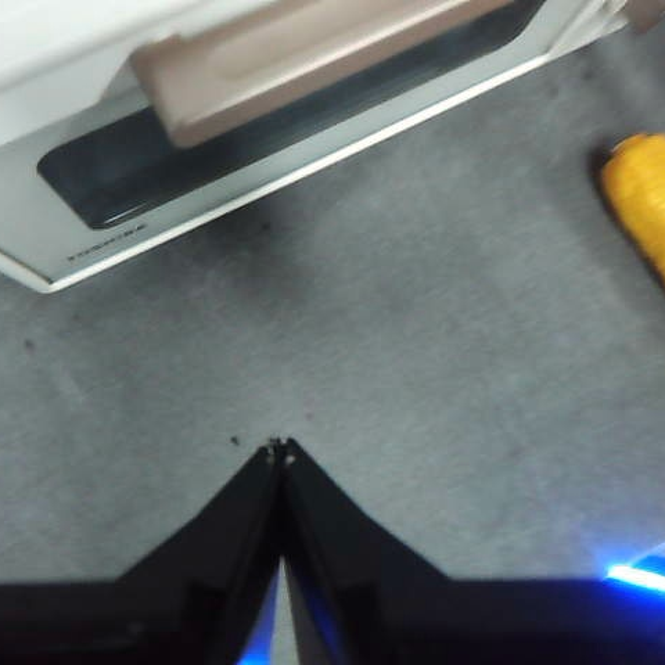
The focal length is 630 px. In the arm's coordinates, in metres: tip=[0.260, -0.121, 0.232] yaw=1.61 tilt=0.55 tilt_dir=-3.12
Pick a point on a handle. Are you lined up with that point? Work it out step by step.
Handle: pixel (312, 63)
Where the gripper would land: (280, 467)
Error right in the image ≈ 0.008 m
Error up in the image ≈ 0.110 m
Image right, in the arm's axes = (cos(yaw), sin(yaw)) = (cos(1.61), sin(1.61)) = (-0.039, 0.999)
Image up, in the arm's axes = (-sin(yaw), cos(yaw)) = (-0.999, -0.039)
Move = error right · image right + error up · image up = 0.008 · (-0.039, 0.999) + 0.110 · (-0.999, -0.039) = (-0.110, 0.004) m
Target = tip + move = (0.260, -0.121) + (-0.110, 0.004) = (0.150, -0.117) m
Length of the move = √((-0.110)² + 0.004²) = 0.110 m
Lined up (within 0.02 m)? 0.110 ≥ 0.02, so no
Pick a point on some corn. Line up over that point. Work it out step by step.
Corn: pixel (664, 229)
Where the gripper would land: (280, 467)
Error right in the image ≈ 0.209 m
Error up in the image ≈ 0.126 m
Image right, in the arm's axes = (cos(yaw), sin(yaw)) = (cos(1.61), sin(1.61)) = (-0.039, 0.999)
Image up, in the arm's axes = (-sin(yaw), cos(yaw)) = (-0.999, -0.039)
Move = error right · image right + error up · image up = 0.209 · (-0.039, 0.999) + 0.126 · (-0.999, -0.039) = (-0.134, 0.204) m
Target = tip + move = (0.260, -0.121) + (-0.134, 0.204) = (0.126, 0.083) m
Length of the move = √((-0.134)² + 0.204²) = 0.244 m
Lined up before moving (within 0.02 m)? 0.244 ≥ 0.02, so no
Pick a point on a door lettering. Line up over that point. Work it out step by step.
Door lettering: pixel (108, 241)
Where the gripper would land: (280, 467)
Error right in the image ≈ -0.079 m
Error up in the image ≈ 0.105 m
Image right, in the arm's axes = (cos(yaw), sin(yaw)) = (cos(1.61), sin(1.61)) = (-0.039, 0.999)
Image up, in the arm's axes = (-sin(yaw), cos(yaw)) = (-0.999, -0.039)
Move = error right · image right + error up · image up = -0.079 · (-0.039, 0.999) + 0.105 · (-0.999, -0.039) = (-0.102, -0.083) m
Target = tip + move = (0.260, -0.121) + (-0.102, -0.083) = (0.158, -0.204) m
Length of the move = √((-0.102)² + (-0.083)²) = 0.132 m
Lined up before moving (within 0.02 m)? 0.132 ≥ 0.02, so no
